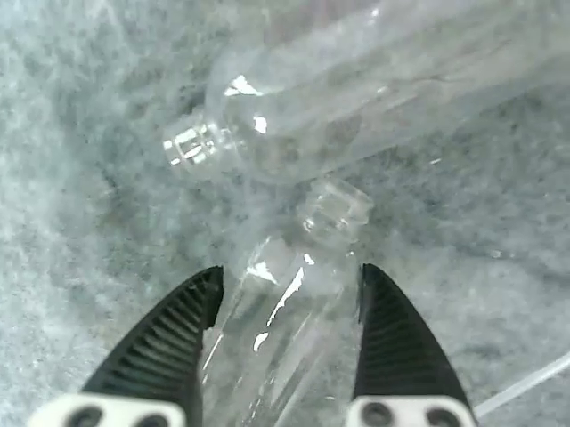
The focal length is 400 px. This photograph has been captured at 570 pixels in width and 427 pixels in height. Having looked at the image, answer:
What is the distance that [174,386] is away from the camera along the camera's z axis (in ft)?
0.283

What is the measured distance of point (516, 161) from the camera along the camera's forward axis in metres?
0.121

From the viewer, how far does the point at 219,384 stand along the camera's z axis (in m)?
0.171

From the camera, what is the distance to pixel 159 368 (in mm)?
90

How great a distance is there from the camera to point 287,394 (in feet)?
0.539

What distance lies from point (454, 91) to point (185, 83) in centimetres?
9.2

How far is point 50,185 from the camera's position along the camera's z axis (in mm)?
165

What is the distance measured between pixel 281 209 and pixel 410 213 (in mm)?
46

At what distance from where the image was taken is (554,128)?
4.60 inches

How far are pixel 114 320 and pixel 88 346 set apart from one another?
0.066ft

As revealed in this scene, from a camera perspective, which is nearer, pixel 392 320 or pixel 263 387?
pixel 392 320

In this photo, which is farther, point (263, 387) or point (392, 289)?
point (263, 387)

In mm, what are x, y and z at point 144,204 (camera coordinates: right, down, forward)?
(-59, -4, 159)

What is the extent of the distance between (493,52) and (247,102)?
7.7 centimetres

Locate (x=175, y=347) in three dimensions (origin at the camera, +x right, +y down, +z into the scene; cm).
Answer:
(-2.8, 3.2, 9.7)

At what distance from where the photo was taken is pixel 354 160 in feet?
0.441

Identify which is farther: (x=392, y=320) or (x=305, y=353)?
(x=305, y=353)
